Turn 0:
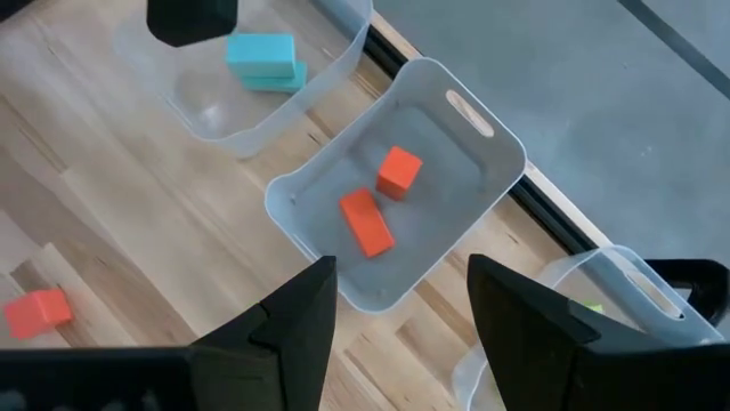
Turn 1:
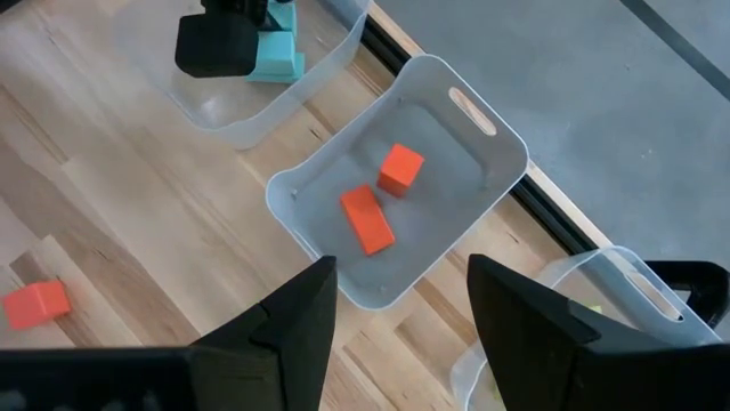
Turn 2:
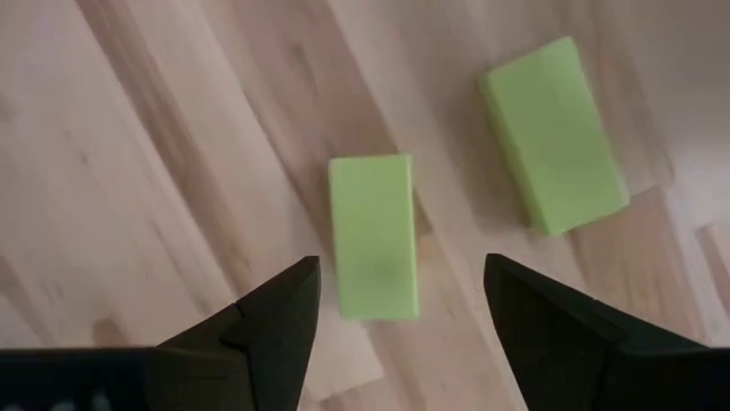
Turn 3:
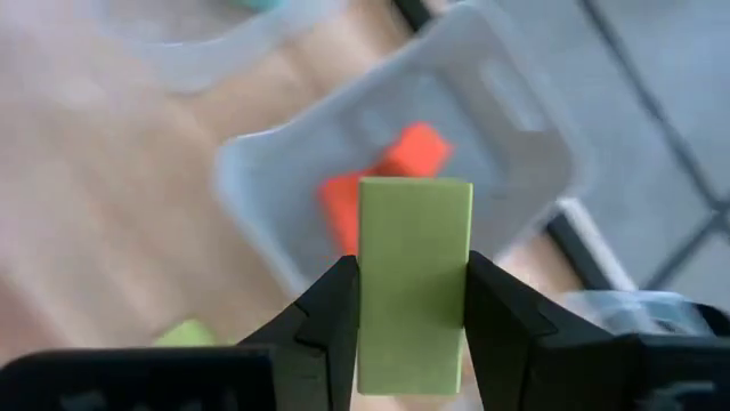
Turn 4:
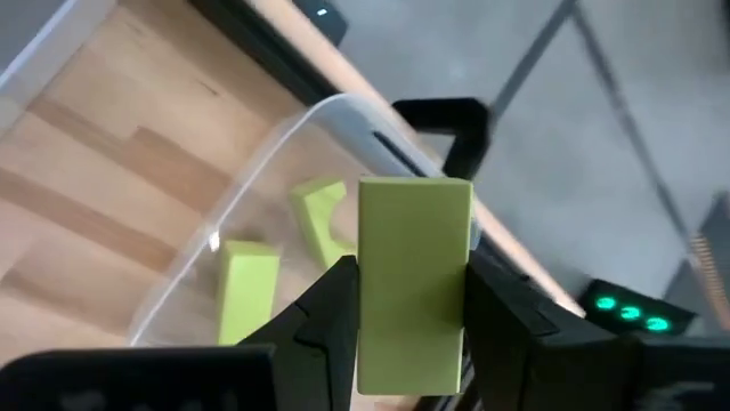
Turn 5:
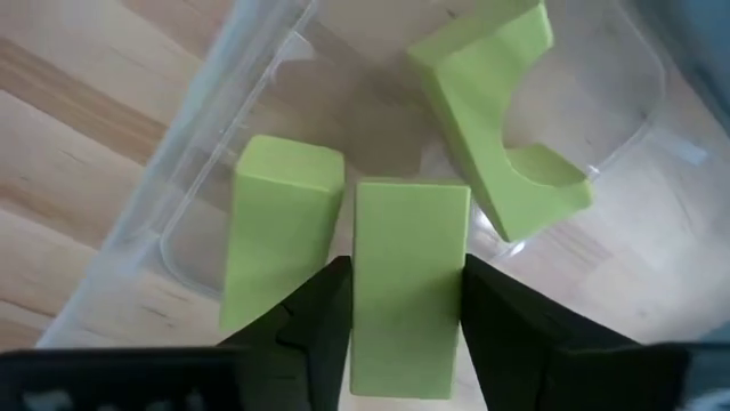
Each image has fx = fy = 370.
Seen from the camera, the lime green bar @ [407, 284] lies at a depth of 0.098 metres.
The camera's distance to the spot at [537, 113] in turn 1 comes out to 1.368 metres.
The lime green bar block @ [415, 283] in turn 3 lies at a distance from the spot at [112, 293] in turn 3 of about 0.234 metres.
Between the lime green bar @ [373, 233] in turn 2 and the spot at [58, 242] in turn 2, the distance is 0.146 metres.
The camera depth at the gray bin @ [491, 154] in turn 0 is 0.363 metres.
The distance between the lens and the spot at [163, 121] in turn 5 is 0.122 metres.
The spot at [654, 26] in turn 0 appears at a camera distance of 1.473 metres.
